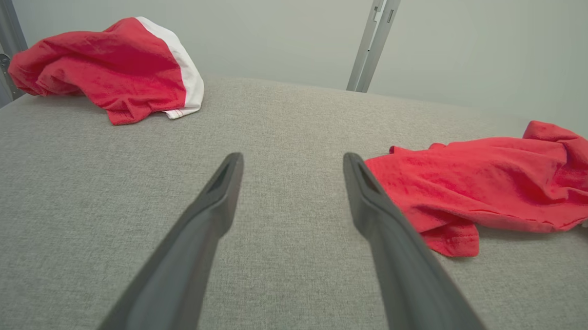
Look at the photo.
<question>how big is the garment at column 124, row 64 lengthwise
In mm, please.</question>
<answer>223</answer>
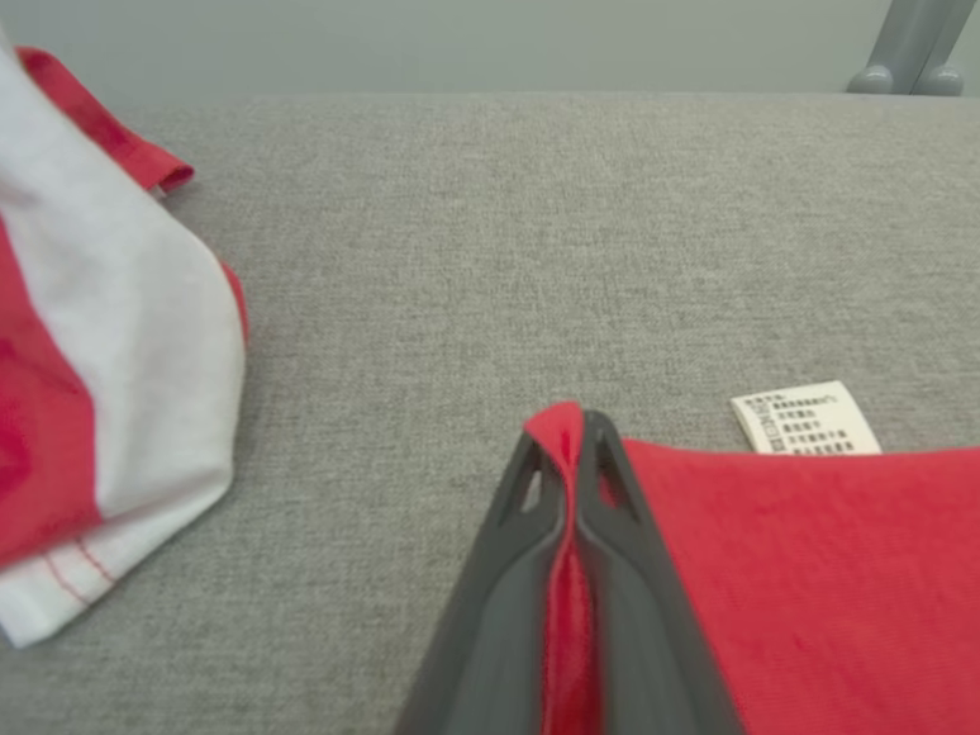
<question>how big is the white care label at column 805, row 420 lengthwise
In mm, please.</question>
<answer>27</answer>
